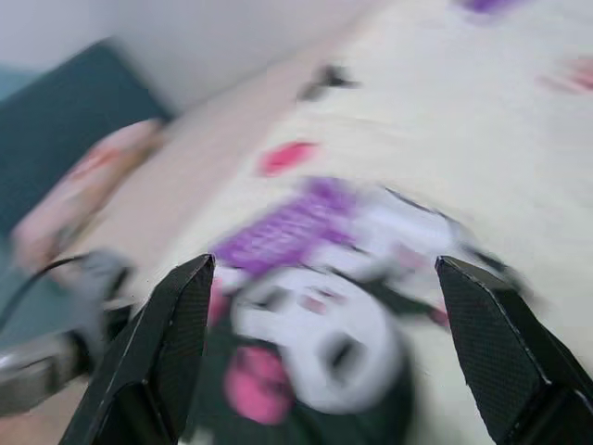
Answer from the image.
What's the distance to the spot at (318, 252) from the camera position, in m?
0.255 meters
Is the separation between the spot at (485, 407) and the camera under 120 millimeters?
yes
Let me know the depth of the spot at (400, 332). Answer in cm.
17.7 centimeters
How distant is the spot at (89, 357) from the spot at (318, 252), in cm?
21.8 centimeters
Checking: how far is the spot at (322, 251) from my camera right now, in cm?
25.2 centimeters
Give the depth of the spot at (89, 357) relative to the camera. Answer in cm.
31.0 centimeters
